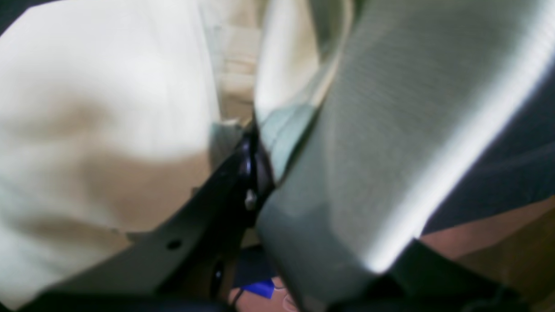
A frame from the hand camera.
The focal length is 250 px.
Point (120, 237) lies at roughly 158 millimetres from the camera.
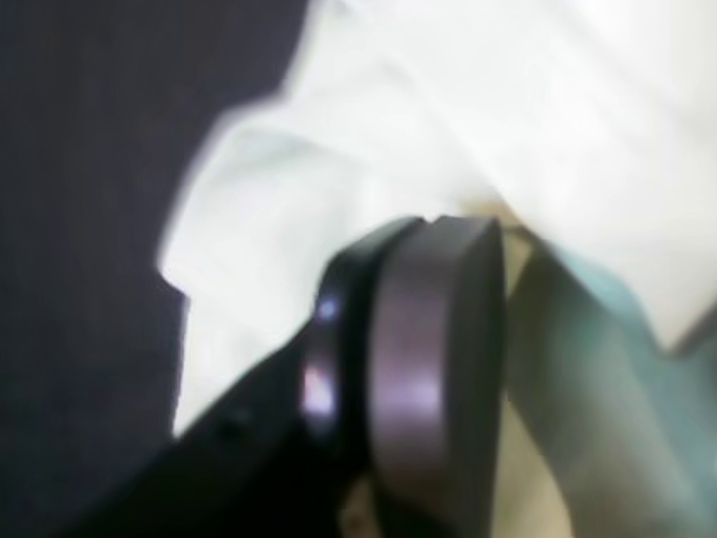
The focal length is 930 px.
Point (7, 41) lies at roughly 239 millimetres from the camera.
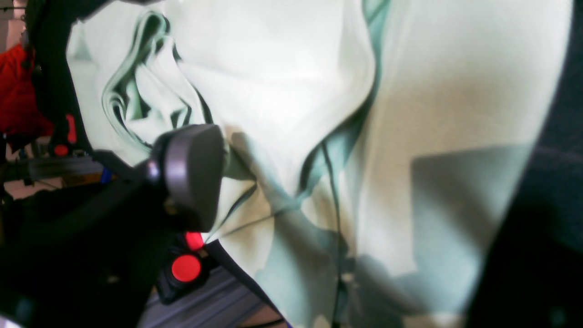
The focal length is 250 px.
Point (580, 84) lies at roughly 60 millimetres from the camera.
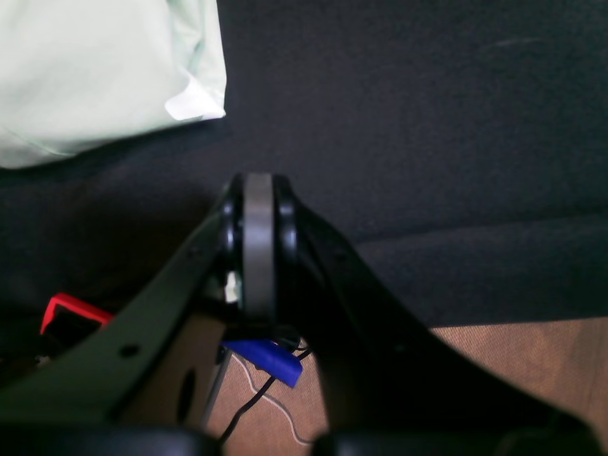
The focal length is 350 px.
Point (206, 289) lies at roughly 74 millimetres from the camera.
